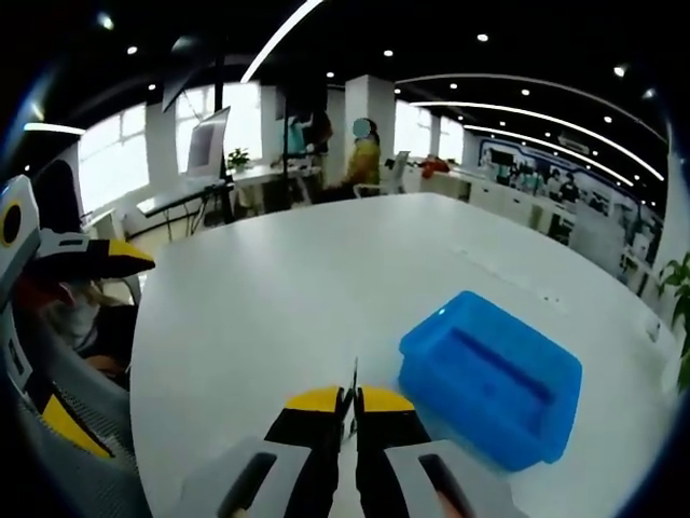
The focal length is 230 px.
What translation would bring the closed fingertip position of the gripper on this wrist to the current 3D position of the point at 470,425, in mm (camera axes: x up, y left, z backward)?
(-52, -90, -2)

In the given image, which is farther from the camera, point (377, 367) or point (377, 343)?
point (377, 343)

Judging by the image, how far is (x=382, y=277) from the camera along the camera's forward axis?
345mm

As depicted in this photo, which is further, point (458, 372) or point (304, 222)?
point (304, 222)

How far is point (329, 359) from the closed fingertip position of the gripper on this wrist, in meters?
0.09

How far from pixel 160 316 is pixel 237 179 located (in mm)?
1832

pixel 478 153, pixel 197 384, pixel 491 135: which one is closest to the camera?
pixel 197 384

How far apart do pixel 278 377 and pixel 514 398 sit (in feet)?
0.76

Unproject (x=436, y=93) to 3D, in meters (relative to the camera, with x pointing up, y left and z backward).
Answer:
(3.913, -1.890, -3.431)

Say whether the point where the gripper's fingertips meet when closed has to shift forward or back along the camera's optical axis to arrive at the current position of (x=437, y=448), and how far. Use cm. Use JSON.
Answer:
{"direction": "back", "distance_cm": 7.7}

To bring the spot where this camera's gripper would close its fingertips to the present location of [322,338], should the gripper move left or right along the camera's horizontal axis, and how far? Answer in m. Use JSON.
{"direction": "left", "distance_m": 0.031}

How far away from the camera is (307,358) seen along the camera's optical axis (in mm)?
214

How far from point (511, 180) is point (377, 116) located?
10.911ft

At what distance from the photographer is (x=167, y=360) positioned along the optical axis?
184 millimetres

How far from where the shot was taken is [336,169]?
4.52 m

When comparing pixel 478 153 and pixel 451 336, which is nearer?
pixel 451 336

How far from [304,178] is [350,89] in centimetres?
277.1

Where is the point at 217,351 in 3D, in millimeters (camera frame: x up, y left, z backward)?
(-81, 141, -209)

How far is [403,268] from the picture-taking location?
0.37 metres

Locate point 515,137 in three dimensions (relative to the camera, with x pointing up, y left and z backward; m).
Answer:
(3.561, -4.317, -3.826)

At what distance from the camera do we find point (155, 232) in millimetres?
2971

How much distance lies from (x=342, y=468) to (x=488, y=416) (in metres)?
0.11

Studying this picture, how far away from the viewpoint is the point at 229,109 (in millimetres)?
462

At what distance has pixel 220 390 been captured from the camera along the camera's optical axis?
0.558ft

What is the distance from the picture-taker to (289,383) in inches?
7.36

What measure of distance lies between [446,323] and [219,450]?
0.796ft

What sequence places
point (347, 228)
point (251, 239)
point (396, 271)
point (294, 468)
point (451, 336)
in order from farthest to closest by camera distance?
point (347, 228)
point (251, 239)
point (396, 271)
point (451, 336)
point (294, 468)
